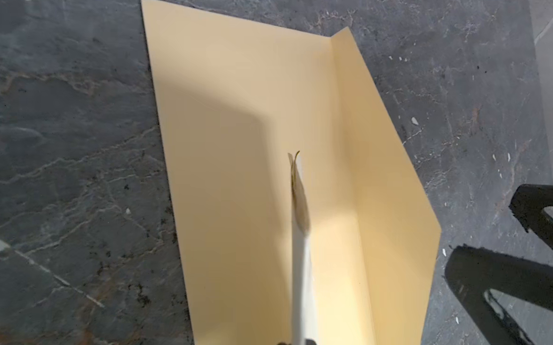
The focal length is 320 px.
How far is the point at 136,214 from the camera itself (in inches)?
4.87

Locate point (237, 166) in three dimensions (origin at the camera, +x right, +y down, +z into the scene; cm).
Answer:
(-1.8, -0.2, 15.0)

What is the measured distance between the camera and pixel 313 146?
0.179 metres

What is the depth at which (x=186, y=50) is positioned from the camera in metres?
0.142

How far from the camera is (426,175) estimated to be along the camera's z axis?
25.0 cm

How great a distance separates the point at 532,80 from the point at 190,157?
54.3 cm

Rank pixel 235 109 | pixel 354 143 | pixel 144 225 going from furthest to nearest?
pixel 354 143, pixel 235 109, pixel 144 225

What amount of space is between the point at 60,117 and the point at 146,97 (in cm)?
3.0

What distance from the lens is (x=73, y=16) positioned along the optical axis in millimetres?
119

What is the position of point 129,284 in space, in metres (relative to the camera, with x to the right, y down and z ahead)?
(-0.054, 0.039, 0.120)

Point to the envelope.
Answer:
[235, 150]

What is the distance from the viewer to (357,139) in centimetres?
18.8

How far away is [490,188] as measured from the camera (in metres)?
0.323

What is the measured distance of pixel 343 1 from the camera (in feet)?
0.687

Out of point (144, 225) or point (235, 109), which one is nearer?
point (144, 225)

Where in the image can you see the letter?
(301,277)

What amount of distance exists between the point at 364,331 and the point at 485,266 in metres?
0.105

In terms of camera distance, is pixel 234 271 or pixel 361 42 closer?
pixel 234 271

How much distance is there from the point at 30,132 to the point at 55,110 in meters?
0.010
